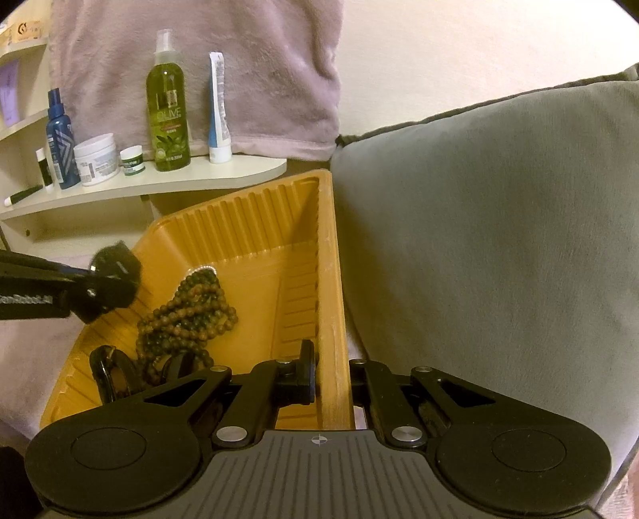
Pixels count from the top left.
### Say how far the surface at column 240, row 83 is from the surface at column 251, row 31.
6.9 centimeters or so.

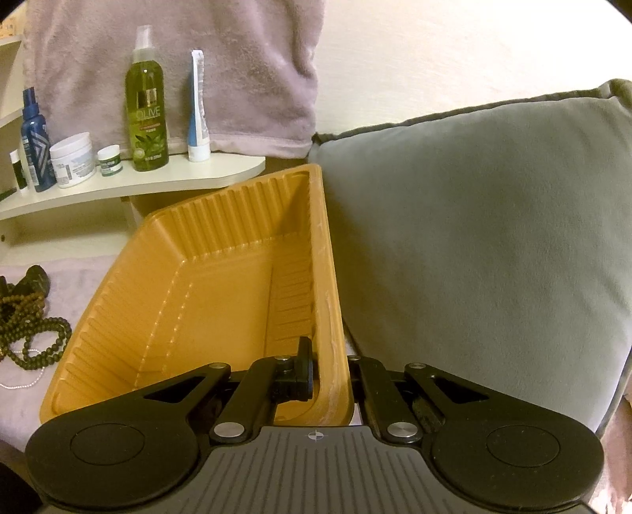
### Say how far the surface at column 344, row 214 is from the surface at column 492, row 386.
17.9 centimeters or so.

